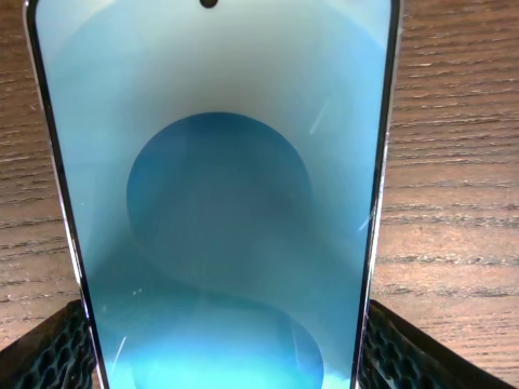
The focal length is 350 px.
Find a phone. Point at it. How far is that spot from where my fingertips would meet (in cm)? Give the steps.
Where the fingertips would meet: pixel (225, 319), depth ~ 9.5 cm
Phone: pixel (214, 98), depth ~ 7.4 cm
Ahead = object depth - fingertip depth = 7.4 - 9.5 = -2.1 cm
Right of the fingertips ~ -0.2 cm
Down from the fingertips ~ -5.4 cm
Distance = sqrt(ahead**2 + right**2 + down**2) = sqrt((-2.1)**2 + (-0.2)**2 + (-5.4)**2) = 5.8 cm
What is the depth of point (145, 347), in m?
0.092
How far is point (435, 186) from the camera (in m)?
0.086
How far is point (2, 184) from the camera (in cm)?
8.6
